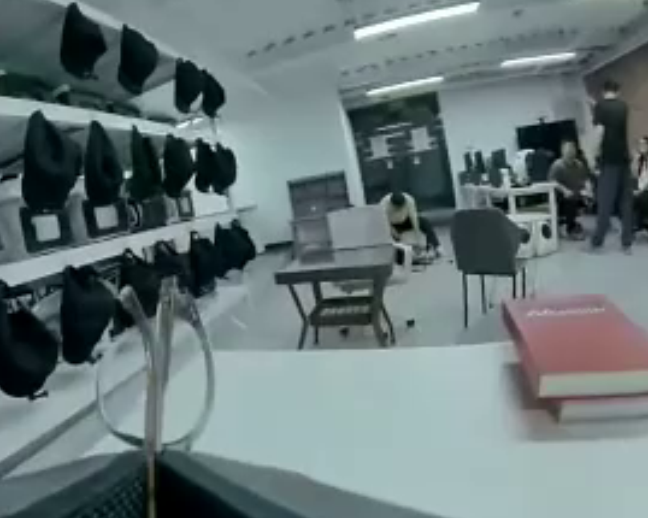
| point column 463, row 321 depth value (meters) | 2.67 |
| true distance point column 203, row 150 to point column 463, row 321 (meters) | 2.09 |
| point column 189, row 280 camera depth (meters) | 1.21 |
| depth of point column 116, row 184 (meters) | 0.91 |
| point column 442, row 461 distance to camera (meters) | 0.40 |
| farthest of point column 393, row 389 and point column 290, row 13 | point column 290, row 13 |
